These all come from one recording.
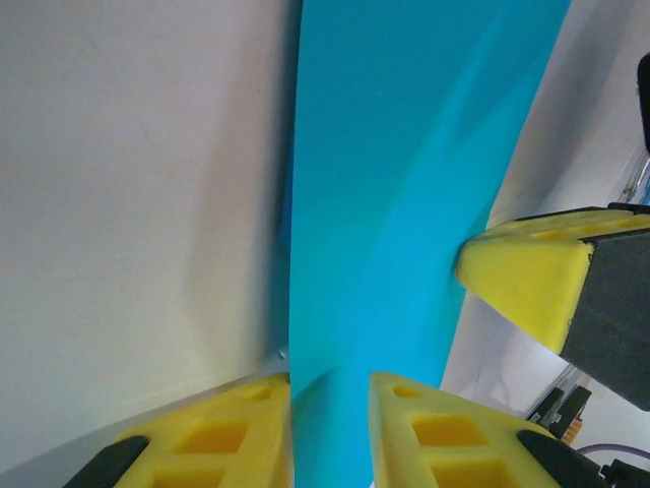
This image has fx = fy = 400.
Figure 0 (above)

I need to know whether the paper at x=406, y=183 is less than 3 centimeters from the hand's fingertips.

No

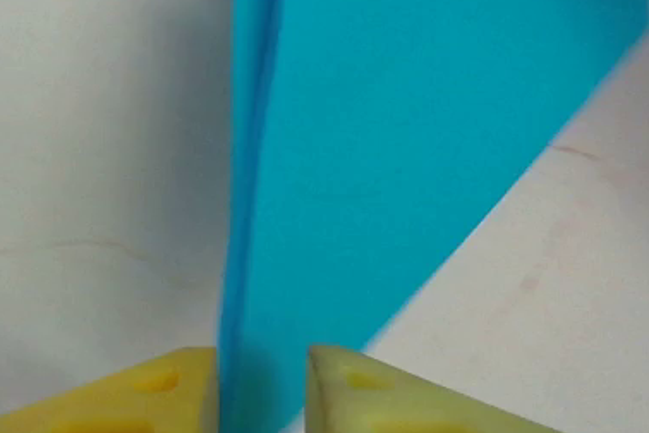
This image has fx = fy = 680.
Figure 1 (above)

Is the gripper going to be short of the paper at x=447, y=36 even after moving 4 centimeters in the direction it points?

Yes

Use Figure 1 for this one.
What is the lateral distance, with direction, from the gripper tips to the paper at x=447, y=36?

Right 4.1 centimeters

